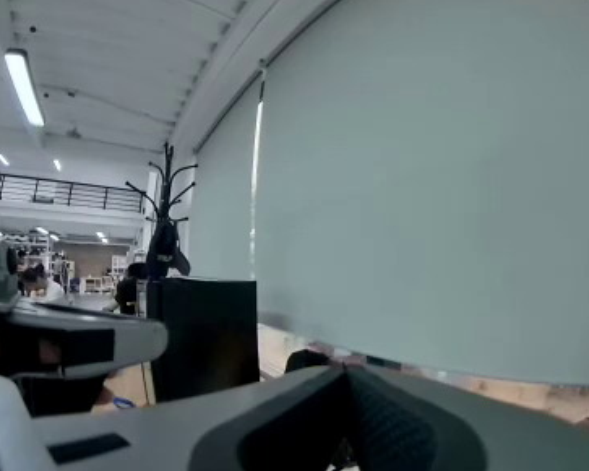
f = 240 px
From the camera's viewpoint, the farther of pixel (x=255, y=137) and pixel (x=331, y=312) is pixel (x=255, y=137).
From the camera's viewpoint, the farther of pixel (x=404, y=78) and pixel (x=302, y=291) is pixel (x=302, y=291).
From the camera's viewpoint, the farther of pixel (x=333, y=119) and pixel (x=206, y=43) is pixel (x=206, y=43).
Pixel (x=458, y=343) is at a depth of 0.50 metres.
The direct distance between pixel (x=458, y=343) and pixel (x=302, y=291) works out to 0.65 metres.
